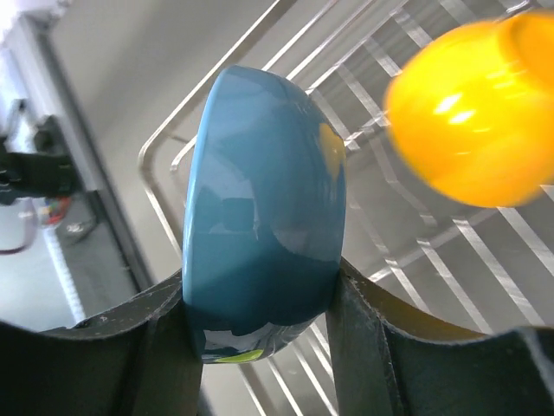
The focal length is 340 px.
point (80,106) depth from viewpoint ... 19.5 in
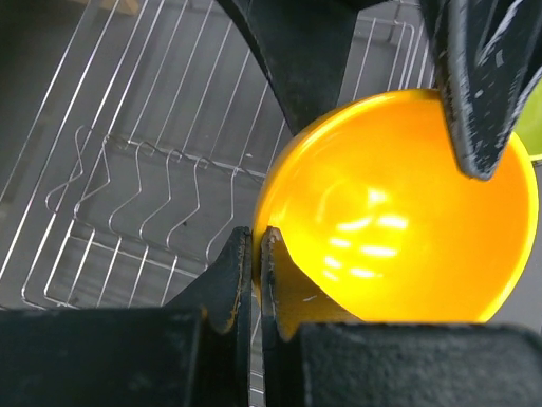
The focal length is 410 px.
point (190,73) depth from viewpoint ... 18.1 in
